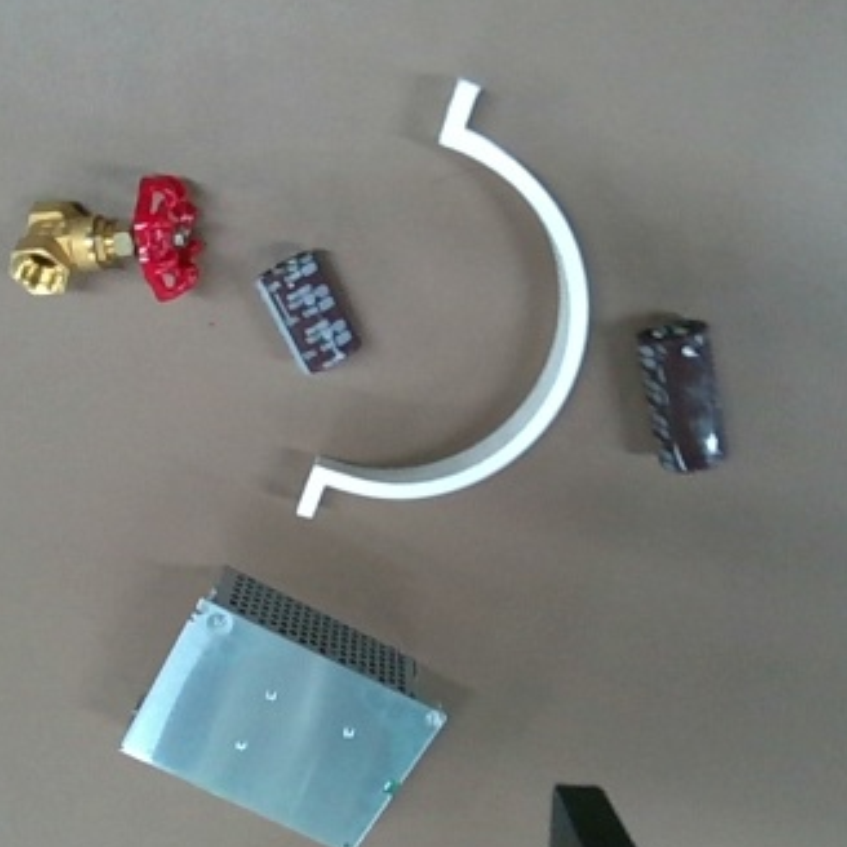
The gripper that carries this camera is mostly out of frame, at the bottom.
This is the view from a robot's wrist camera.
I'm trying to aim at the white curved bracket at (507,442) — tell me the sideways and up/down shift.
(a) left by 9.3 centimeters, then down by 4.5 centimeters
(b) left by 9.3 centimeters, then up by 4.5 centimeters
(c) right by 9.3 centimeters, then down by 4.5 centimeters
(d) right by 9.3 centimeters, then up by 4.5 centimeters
(d) right by 9.3 centimeters, then up by 4.5 centimeters

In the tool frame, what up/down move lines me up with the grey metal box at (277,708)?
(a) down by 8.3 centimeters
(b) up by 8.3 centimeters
(a) down by 8.3 centimeters

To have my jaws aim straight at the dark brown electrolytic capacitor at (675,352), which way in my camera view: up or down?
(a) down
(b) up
(b) up

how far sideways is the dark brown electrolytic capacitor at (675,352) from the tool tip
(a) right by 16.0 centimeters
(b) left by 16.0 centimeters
(a) right by 16.0 centimeters

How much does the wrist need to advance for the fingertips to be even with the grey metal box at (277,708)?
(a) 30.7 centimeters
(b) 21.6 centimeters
(a) 30.7 centimeters

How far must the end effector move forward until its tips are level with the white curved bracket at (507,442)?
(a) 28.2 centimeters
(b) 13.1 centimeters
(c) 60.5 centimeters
(a) 28.2 centimeters

